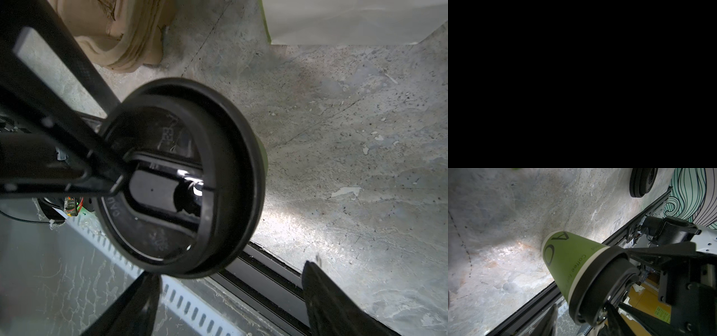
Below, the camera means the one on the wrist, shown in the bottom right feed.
Aligning with the green cup at pixel (564, 261). Lateral correction? Vertical correction? Answer: 0.6in left and 1.5in up
